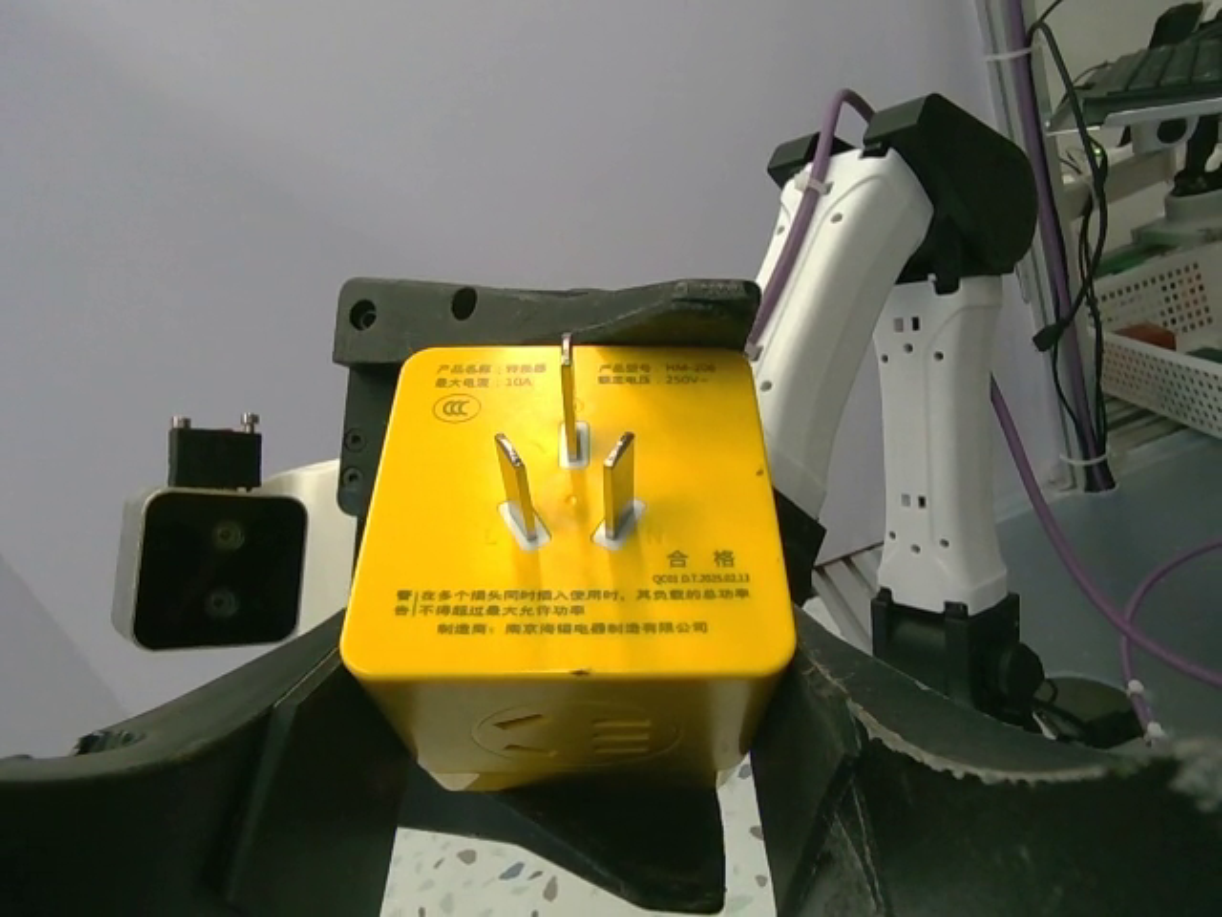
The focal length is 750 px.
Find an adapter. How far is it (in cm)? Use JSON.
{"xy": [569, 606], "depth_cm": 9.6}
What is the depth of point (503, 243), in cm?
65.4
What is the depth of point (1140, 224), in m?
1.138
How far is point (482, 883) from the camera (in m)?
0.589
